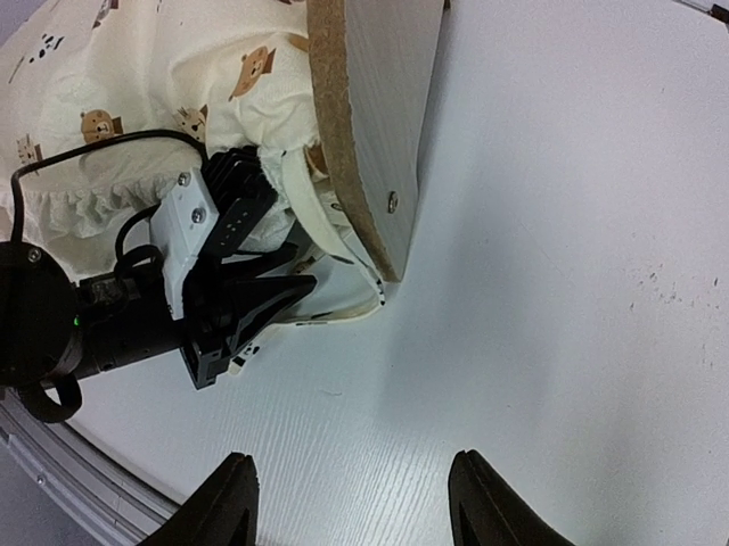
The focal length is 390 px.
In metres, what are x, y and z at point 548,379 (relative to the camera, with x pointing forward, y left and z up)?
(0.252, -0.138, -0.076)

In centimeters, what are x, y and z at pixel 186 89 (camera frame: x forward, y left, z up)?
(15.8, 8.0, 8.7)

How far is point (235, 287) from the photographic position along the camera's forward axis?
22.0 cm

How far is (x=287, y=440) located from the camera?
27.7 centimetres

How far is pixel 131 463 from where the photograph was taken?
0.297m

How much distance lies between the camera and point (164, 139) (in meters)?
0.187

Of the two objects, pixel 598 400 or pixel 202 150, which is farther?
pixel 598 400

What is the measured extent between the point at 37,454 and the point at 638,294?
0.618m

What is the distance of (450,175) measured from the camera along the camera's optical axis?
30.7 centimetres

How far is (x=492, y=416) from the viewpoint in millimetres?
253

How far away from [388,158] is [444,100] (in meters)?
0.193

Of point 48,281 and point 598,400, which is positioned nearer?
point 48,281

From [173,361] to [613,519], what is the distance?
0.385 metres

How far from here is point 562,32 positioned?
32.6 centimetres

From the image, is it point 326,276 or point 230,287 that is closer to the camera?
point 230,287

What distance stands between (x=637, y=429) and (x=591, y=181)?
0.664 feet

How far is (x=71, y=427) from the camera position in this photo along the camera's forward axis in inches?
12.60
